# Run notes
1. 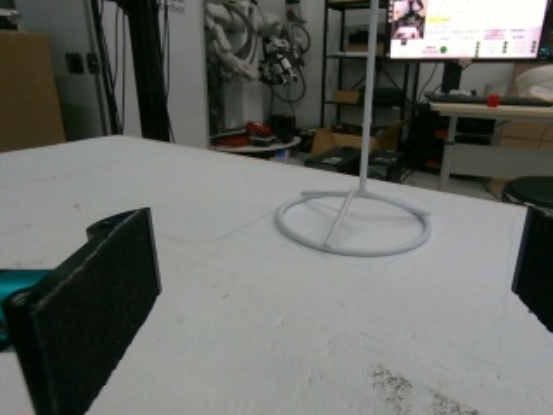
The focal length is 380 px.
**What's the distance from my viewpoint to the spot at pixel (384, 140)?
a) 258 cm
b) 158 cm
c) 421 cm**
a

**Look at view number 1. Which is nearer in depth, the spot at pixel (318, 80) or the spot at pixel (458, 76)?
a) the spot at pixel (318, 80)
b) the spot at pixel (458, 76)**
b

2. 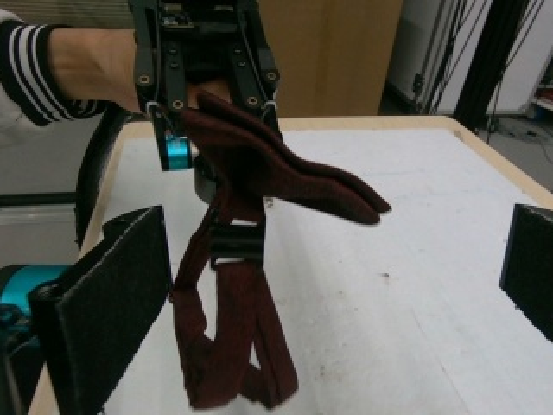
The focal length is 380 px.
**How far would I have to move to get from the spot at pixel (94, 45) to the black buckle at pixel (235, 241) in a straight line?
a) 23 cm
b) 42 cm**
a

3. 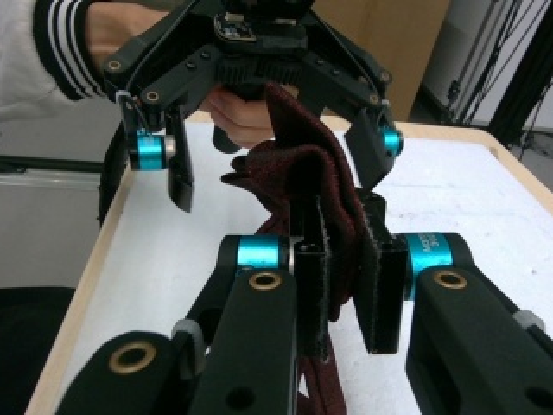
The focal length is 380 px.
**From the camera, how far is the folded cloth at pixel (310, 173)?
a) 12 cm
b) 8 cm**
a

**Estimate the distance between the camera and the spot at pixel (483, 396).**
5 cm

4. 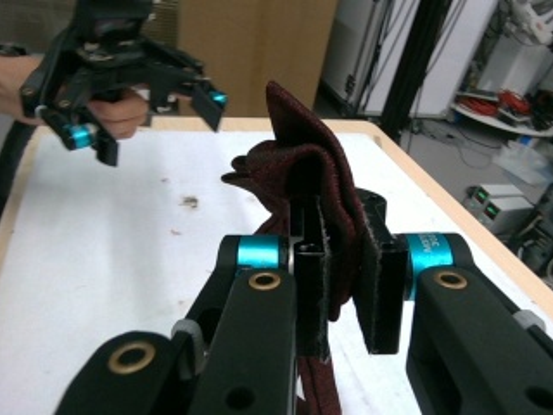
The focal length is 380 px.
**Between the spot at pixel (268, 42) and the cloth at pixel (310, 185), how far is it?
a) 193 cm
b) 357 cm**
a

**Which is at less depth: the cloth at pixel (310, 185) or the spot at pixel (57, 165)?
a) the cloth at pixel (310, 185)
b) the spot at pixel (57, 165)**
a

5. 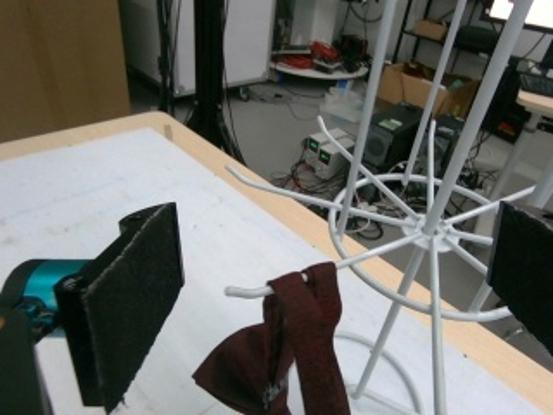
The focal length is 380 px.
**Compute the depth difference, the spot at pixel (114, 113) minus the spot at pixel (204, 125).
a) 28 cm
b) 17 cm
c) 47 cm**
c

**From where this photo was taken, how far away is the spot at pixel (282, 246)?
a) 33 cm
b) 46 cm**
b

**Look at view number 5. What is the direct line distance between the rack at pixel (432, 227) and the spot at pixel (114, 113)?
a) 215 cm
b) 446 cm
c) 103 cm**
a

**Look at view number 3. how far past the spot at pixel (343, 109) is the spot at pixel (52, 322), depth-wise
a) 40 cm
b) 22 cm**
b

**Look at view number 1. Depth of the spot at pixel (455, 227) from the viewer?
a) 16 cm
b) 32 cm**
b

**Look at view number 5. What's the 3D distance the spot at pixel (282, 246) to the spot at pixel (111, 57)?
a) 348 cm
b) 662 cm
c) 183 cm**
c

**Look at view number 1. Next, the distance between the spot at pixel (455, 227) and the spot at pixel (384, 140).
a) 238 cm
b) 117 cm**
a

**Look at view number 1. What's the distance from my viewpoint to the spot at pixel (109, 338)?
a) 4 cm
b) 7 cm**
b

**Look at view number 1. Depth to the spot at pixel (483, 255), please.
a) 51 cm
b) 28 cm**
b

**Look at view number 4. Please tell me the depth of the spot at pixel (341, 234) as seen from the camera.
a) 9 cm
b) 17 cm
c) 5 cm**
a

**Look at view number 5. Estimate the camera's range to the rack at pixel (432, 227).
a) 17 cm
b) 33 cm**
a

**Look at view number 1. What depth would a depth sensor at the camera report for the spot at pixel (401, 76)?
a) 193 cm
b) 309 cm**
b

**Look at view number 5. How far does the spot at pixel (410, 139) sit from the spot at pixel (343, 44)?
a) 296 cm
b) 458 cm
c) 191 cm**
c

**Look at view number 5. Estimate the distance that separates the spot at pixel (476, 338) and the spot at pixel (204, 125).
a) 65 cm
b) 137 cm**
b

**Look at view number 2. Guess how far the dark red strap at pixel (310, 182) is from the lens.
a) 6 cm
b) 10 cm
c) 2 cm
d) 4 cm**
b

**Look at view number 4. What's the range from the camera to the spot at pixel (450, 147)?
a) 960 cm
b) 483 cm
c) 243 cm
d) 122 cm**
c

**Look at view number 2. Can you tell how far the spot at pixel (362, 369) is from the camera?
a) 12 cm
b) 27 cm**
b

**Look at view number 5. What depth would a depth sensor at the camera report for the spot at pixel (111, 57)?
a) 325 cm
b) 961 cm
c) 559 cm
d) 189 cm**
d

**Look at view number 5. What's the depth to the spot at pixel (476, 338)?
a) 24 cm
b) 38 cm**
b

